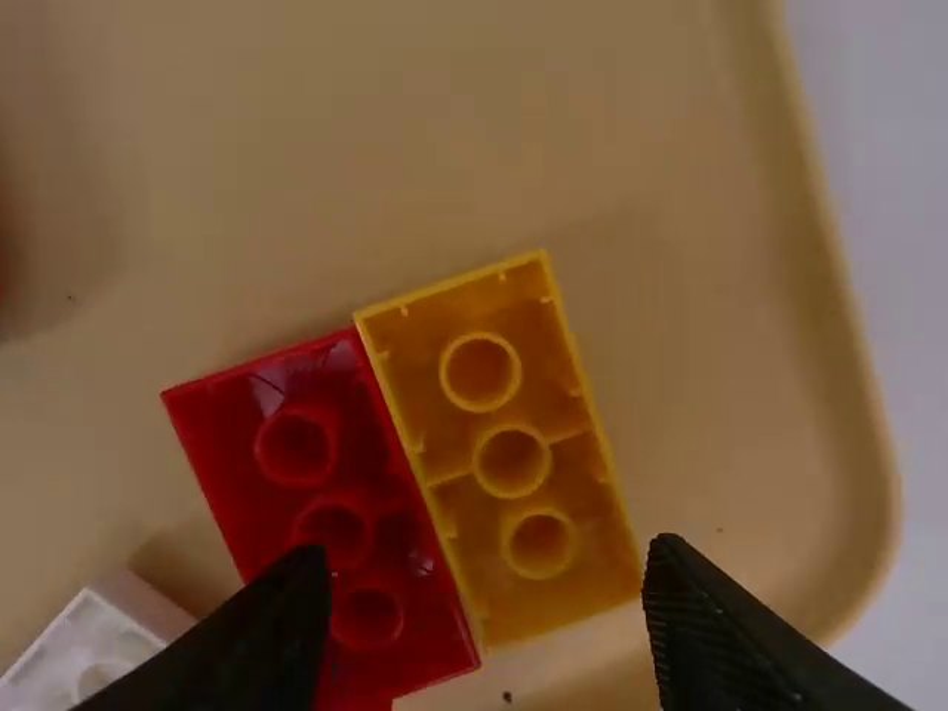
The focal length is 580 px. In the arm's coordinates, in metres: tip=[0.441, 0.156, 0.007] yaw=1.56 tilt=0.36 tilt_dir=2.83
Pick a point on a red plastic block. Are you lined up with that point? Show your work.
Red plastic block: at (331, 474)
Where the gripper would land: (486, 558)
Offset right in the picture ~ -0.026 m
Offset up in the picture ~ 0.016 m
Picture right, in the arm's axes = (cos(yaw), sin(yaw)) = (cos(1.56), sin(1.56)) = (0.011, 1.000)
Picture up, in the arm's axes = (-sin(yaw), cos(yaw)) = (-1.000, 0.011)
Move = offset right * picture right + offset up * picture up = -0.026 * (0.011, 1.000) + 0.016 * (-1.000, 0.011) = (-0.016, -0.026) m
Goal = tip + move = (0.441, 0.156) + (-0.016, -0.026) = (0.425, 0.130) m
Length of the move = sqrt((-0.016)**2 + (-0.026)**2) = 0.031 m
Lined up (within 0.02 m)? 0.031 >= 0.02, so no
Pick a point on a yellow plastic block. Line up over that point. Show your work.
Yellow plastic block: at (554, 596)
Where the gripper would land: (486, 558)
Offset right in the picture ~ 0.013 m
Offset up in the picture ~ -0.009 m
Picture right, in the arm's axes = (cos(yaw), sin(yaw)) = (cos(1.56), sin(1.56)) = (0.011, 1.000)
Picture up, in the arm's axes = (-sin(yaw), cos(yaw)) = (-1.000, 0.011)
Move = offset right * picture right + offset up * picture up = 0.013 * (0.011, 1.000) + (-0.009) * (-1.000, 0.011) = (0.009, 0.013) m
Goal = tip + move = (0.441, 0.156) + (0.009, 0.013) = (0.450, 0.169) m
Length of the move = sqrt(0.009**2 + 0.013**2) = 0.016 m
Lined up to begin with (within 0.02 m)? 0.016 < 0.02, so yes
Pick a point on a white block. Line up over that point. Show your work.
White block: at (88, 646)
Where the gripper would land: (486, 558)
Offset right in the picture ~ -0.074 m
Offset up in the picture ~ -0.020 m
Picture right, in the arm's axes = (cos(yaw), sin(yaw)) = (cos(1.56), sin(1.56)) = (0.011, 1.000)
Picture up, in the arm's axes = (-sin(yaw), cos(yaw)) = (-1.000, 0.011)
Move = offset right * picture right + offset up * picture up = -0.074 * (0.011, 1.000) + (-0.020) * (-1.000, 0.011) = (0.019, -0.074) m
Goal = tip + move = (0.441, 0.156) + (0.019, -0.074) = (0.460, 0.082) m
Length of the move = sqrt(0.019**2 + (-0.074)**2) = 0.076 m
Lined up to begin with (within 0.02 m)? 0.076 >= 0.02, so no
